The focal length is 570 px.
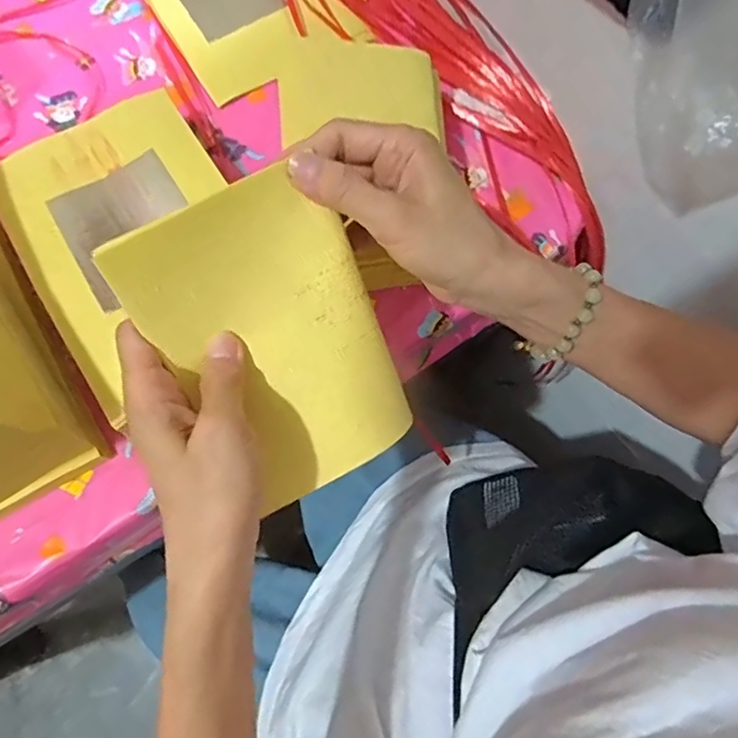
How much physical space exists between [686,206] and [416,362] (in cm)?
23.7

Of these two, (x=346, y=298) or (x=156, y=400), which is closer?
(x=156, y=400)

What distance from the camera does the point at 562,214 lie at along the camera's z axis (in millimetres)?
480

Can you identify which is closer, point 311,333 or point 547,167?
point 311,333

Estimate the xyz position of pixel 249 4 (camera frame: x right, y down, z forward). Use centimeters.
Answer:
(-11.0, -33.3, 52.5)

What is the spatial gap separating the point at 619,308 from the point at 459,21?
1.138 feet

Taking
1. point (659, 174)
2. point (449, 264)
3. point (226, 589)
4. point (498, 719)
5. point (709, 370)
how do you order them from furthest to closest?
point (659, 174) → point (498, 719) → point (709, 370) → point (449, 264) → point (226, 589)

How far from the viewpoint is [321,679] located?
19.43 inches

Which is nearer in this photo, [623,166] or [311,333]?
[311,333]

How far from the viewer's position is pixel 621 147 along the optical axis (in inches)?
17.42

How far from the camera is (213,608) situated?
0.817 ft

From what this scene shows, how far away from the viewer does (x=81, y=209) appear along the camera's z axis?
42.3cm

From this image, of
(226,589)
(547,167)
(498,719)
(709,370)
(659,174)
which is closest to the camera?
(226,589)

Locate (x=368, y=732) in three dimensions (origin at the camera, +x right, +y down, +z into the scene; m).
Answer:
(0.000, 0.271, 0.428)

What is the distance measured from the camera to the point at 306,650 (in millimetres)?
518

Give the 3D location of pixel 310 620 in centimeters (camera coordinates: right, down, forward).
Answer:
(-5.4, 23.4, 53.4)

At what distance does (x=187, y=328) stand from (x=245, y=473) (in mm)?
80

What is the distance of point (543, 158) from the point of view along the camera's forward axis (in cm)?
48.5

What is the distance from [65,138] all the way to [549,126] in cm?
39.1

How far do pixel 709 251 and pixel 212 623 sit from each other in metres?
0.40

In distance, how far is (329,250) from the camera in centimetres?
29.3

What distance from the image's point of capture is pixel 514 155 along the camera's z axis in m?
0.49

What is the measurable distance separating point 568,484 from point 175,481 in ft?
1.02
